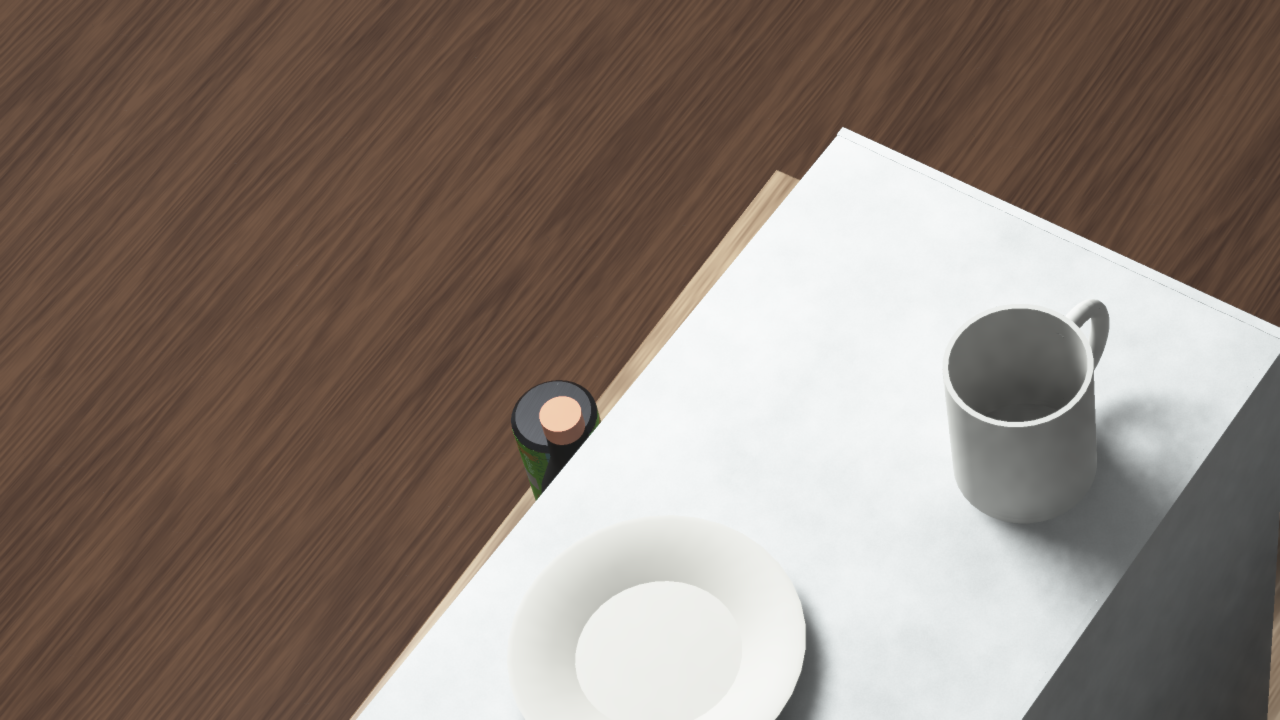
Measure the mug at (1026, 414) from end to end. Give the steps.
True span ≈ 11.9 cm
Opposite edges: (1026, 304), (1026, 522)
Span in pixels = 522 - 304 = 218 px
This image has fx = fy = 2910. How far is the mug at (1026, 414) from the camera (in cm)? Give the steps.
Depth = focal length · true span / span in pixels = 2910 · 11.9 / 218 = 158.8 cm
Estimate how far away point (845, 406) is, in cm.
162.3
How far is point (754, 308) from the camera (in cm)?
167.1
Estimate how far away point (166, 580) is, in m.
3.132
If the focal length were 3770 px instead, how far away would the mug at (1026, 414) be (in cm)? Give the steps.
Depth = focal length · true span / span in pixels = 3770 · 11.9 / 218 = 205.8 cm
